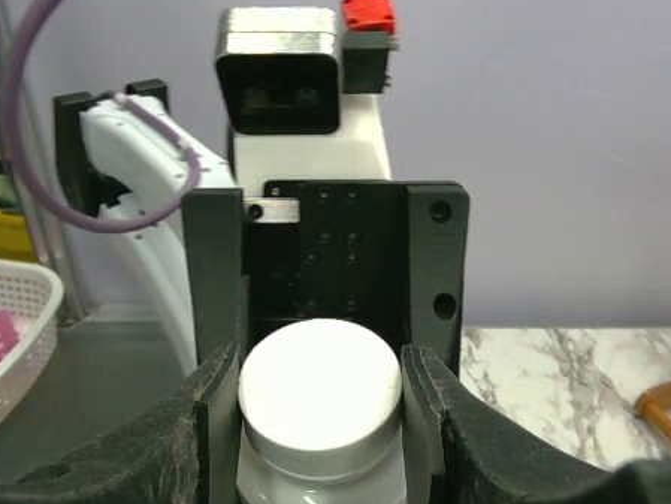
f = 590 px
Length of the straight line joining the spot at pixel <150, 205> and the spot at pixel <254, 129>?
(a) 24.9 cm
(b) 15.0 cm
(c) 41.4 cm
(a)
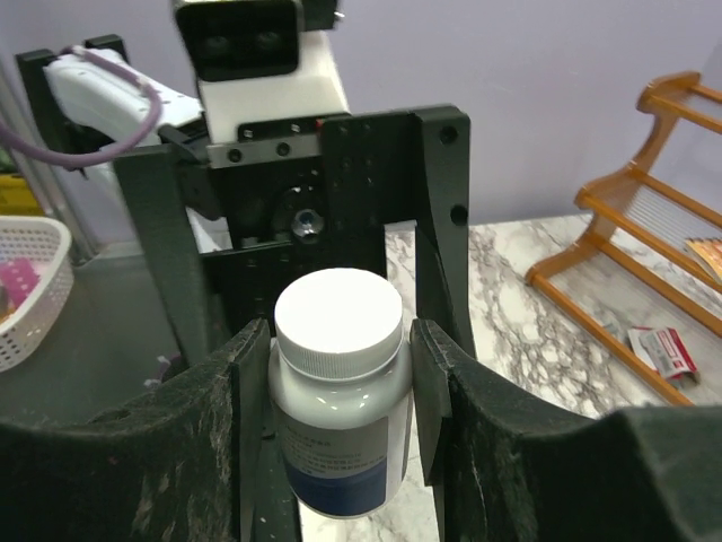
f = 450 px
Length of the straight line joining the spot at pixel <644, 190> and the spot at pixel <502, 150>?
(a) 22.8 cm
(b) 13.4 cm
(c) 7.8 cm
(a)
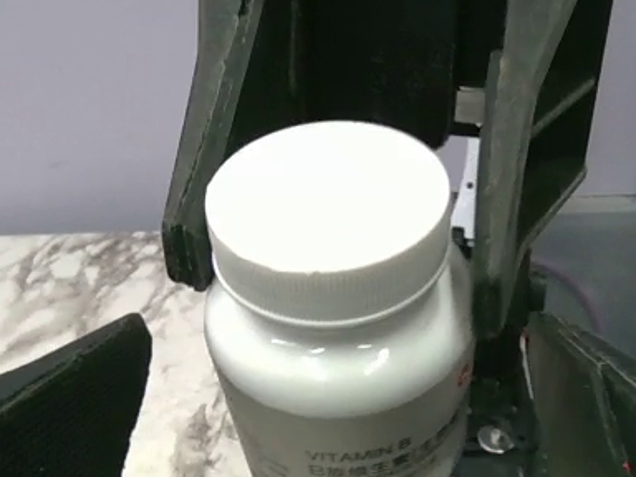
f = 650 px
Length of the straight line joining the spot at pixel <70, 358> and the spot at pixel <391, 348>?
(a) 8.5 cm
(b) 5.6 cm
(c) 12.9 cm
(b)
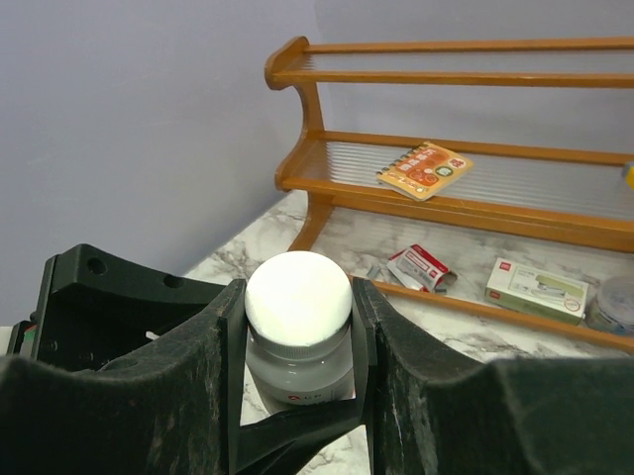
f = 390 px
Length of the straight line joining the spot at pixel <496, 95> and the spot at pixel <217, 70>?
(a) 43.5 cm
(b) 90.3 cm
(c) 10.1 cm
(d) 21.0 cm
(a)
